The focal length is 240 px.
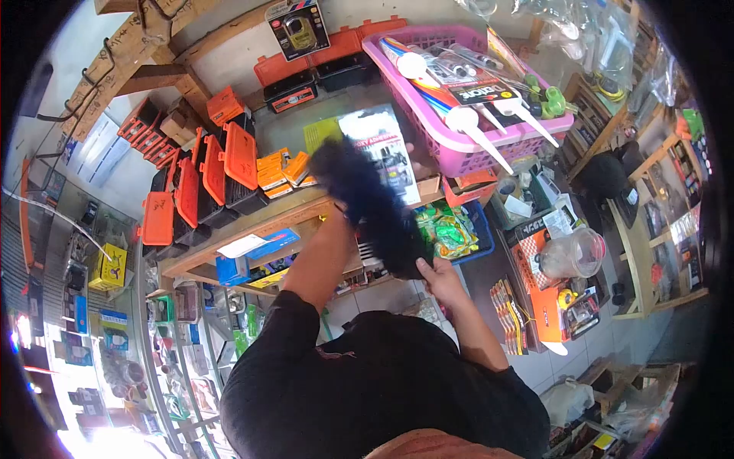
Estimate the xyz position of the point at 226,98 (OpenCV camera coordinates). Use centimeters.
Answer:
(-35.2, -36.0, 47.8)

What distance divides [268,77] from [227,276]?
612 millimetres

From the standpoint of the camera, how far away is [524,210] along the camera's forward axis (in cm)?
66.1

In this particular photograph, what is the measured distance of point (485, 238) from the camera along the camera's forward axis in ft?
2.61

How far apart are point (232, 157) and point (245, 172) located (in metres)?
0.04

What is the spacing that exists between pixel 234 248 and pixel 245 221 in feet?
0.23

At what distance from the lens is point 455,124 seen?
27.8cm

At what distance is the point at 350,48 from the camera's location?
0.49m

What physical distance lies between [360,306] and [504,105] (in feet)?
4.78

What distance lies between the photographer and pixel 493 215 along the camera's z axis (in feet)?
2.53

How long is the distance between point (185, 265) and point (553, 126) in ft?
2.77

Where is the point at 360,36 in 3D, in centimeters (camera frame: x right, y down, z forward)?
(0.5, -53.3, 46.8)

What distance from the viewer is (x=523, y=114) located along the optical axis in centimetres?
23.9

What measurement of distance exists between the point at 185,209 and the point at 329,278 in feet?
1.00

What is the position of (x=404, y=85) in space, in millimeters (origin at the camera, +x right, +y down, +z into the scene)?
(76, -245, 327)

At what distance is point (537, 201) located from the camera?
0.73m

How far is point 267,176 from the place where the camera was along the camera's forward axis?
15.56 inches

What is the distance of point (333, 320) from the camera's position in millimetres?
1523

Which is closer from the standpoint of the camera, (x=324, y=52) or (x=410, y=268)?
(x=410, y=268)

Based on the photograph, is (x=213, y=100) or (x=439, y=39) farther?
(x=213, y=100)
